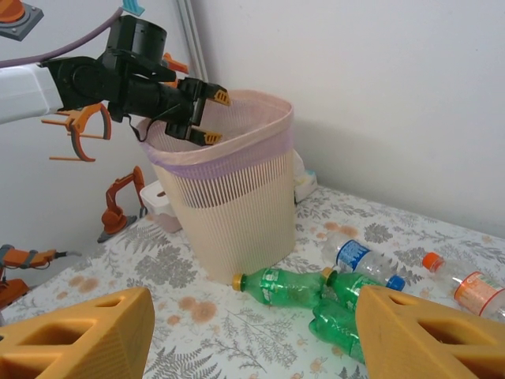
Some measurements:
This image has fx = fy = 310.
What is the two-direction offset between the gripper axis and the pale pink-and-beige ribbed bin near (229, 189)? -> Left 37 mm, down 138 mm.
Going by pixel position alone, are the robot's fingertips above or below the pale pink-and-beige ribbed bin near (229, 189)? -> Below.
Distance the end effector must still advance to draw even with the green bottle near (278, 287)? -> 321 mm.
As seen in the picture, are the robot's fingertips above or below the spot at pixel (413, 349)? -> Above.
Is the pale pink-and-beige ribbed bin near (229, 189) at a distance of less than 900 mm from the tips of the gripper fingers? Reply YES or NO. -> YES.
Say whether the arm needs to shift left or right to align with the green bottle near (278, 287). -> Right.
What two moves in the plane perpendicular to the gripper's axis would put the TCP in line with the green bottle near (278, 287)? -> Right 41 mm, down 303 mm.
